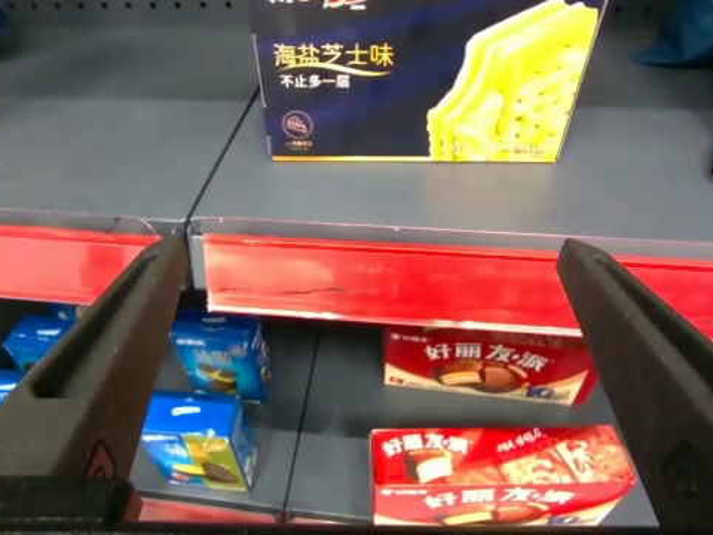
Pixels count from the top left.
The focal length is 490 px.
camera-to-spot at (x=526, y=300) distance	262 mm
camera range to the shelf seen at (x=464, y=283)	258 mm
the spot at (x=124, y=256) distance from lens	255 mm
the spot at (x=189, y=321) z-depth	552 mm
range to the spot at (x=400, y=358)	620 mm
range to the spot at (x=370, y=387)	649 mm
